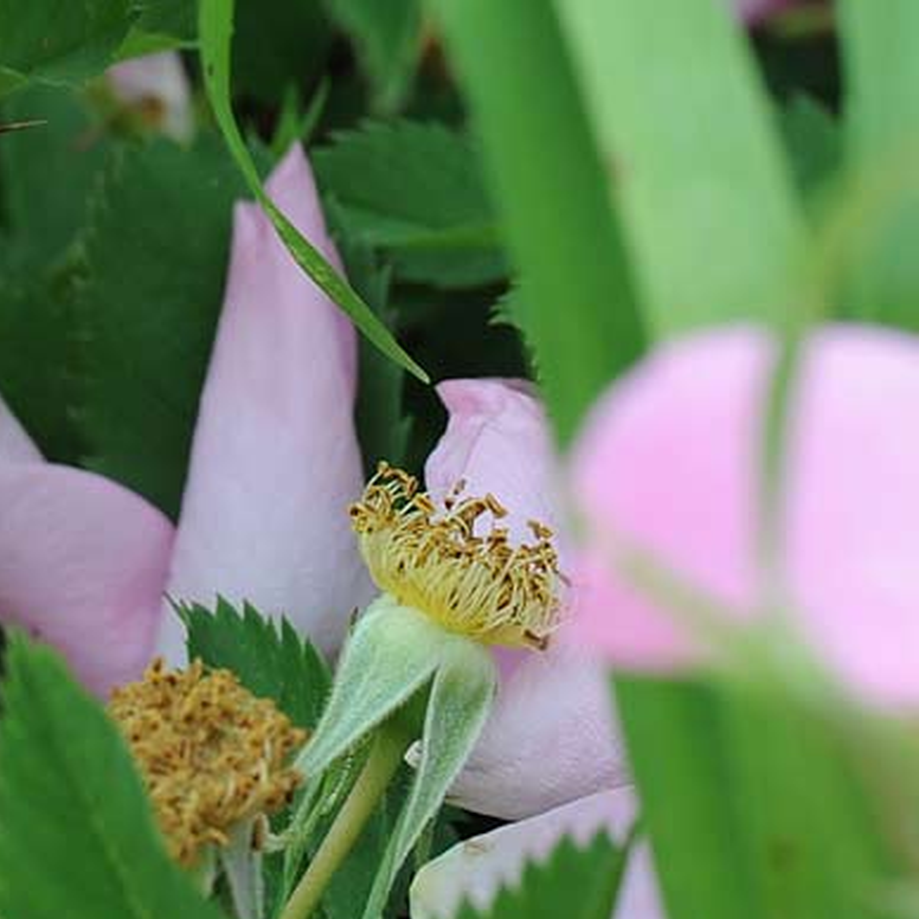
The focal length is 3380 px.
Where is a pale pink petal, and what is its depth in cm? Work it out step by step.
Pixel: (273, 436)
Edges: (268, 612), (297, 148)
Span in the image = √((297 − 268)² + (612 − 148)²) = 465 px
Real span ≈ 3.7 cm
Depth = focal length × real span ÷ span in the image = 3380 × 3.7 ÷ 465 = 26.9 cm
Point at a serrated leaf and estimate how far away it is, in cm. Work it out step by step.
Pixel: (152, 311)
Edges: (133, 486), (171, 145)
Span in the image = √((171 − 133)² + (486 − 145)²) = 343 px
Real span ≈ 3.0 cm
Depth = focal length × real span ÷ span in the image = 3380 × 3.0 ÷ 343 = 29.6 cm
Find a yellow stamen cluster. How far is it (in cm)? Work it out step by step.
Pixel: (458, 562)
Edges: (358, 500), (557, 621)
Span in the image = √((557 − 358)² + (621 − 500)²) = 233 px
Real span ≈ 1.7 cm
Depth = focal length × real span ÷ span in the image = 3380 × 1.7 ÷ 233 = 24.7 cm
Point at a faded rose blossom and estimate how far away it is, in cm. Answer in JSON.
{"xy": [105, 527], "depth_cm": 27.1}
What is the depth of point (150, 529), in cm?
27.5
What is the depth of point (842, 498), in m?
0.158
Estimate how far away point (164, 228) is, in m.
0.294
